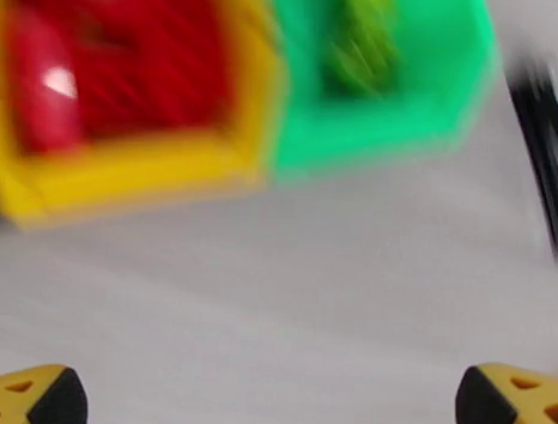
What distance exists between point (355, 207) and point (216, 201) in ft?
0.270

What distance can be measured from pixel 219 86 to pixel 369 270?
0.475 feet

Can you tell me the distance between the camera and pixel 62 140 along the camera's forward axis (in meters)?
0.198

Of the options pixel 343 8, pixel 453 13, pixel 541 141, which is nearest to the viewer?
pixel 453 13

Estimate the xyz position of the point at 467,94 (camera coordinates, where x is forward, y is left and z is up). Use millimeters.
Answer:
(250, -102, 61)

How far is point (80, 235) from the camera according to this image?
23.7 centimetres

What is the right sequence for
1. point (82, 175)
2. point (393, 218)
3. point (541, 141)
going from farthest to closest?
point (541, 141)
point (393, 218)
point (82, 175)

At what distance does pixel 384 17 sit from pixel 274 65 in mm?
118

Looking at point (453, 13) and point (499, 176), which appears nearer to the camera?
point (453, 13)

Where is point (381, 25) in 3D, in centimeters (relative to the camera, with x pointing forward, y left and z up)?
(27.2, -6.0, 10.6)

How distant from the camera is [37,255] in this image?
9.02 inches

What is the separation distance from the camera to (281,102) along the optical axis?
204 mm

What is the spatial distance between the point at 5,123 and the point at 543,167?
1.131 ft

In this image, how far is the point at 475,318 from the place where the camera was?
0.328m

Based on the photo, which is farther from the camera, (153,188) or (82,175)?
(153,188)

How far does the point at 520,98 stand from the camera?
0.329 m

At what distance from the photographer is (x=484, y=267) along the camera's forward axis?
1.083 feet

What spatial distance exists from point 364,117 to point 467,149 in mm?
119

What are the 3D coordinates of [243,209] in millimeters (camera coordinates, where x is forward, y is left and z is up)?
(268, 19, 2)

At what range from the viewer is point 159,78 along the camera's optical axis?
8.07 inches

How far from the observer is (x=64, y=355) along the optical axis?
0.766 ft

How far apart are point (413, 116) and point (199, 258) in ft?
0.436

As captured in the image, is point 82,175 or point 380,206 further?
point 380,206
